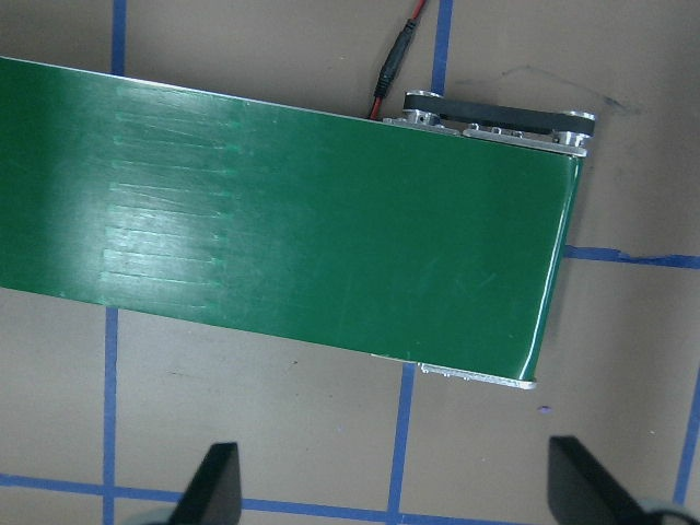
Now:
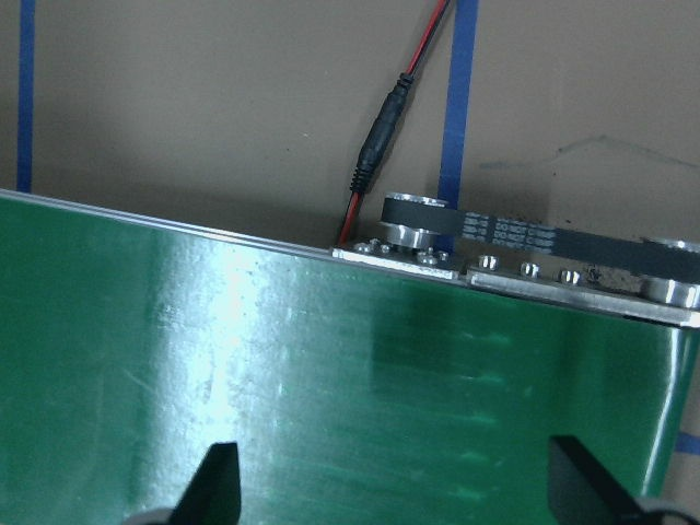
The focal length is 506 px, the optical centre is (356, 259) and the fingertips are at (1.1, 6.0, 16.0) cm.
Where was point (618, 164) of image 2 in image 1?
[536, 82]
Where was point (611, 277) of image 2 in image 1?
[537, 135]
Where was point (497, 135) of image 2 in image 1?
[466, 63]
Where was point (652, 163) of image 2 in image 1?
[554, 82]
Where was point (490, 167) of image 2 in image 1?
[462, 83]
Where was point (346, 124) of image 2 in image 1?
[370, 51]
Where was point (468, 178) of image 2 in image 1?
[448, 89]
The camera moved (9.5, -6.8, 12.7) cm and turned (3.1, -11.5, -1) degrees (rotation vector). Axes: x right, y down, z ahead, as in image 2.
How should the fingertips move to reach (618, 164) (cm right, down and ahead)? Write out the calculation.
In image 1: (536, 82)
Lens distortion: small
Without the rotation = (536, 82) rotated by (-3.1, 11.5, 1) degrees = (660, 101)
Shift in y = 101 - 164 = -63 px
Pixels from centre = 101 - 259 = -158 px
Depth = (focal length · move down - pixels from centre · move ahead) / shift = (506 · (-6.8) - (-158) · 12.7) / (-63) = (-3440.8 - (-2006.6)) / (-63) = -1434.2 / (-63) = 22.8 cm
Right of the camera = (x - centre x) · depth / focal length = (618 - 356) · 22.8 / 506 = 11.8 cm
Down from the camera = (y - centre y) · depth / focal length = (164 - 259) · 22.8 / 506 = -4.3 cm
Offset = (right, down, depth) - fingertips = (11.8, -4.3, 22.8) - (1.1, 6.0, 16.0) = (10.7, -10.3, 6.8) cm
Between the fingers? no
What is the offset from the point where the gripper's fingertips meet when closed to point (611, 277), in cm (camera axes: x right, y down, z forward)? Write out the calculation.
In image 1: (537, 135)
Lens distortion: small
Without the rotation = (537, 135) rotated by (-3.1, 11.5, 1) degrees = (661, 157)
Shift in y = 157 - 277 = -120 px
Pixels from centre = 157 - 259 = -102 px
Depth = (focal length · move down - pixels from centre · move ahead) / shift = (506 · (-6.8) - (-102) · 12.7) / (-120) = (-3440.8 - (-1295.4)) / (-120) = -2145.4 / (-120) = 17.9 cm
Right of the camera = (x - centre x) · depth / focal length = (611 - 356) · 17.9 / 506 = 9.0 cm
Down from the camera = (y - centre y) · depth / focal length = (277 - 259) · 17.9 / 506 = 0.6 cm
Offset = (right, down, depth) - fingertips = (9.0, 0.6, 17.9) - (1.1, 6.0, 16.0) = (7.9, -5.4, 1.9) cm
Between the fingers? no
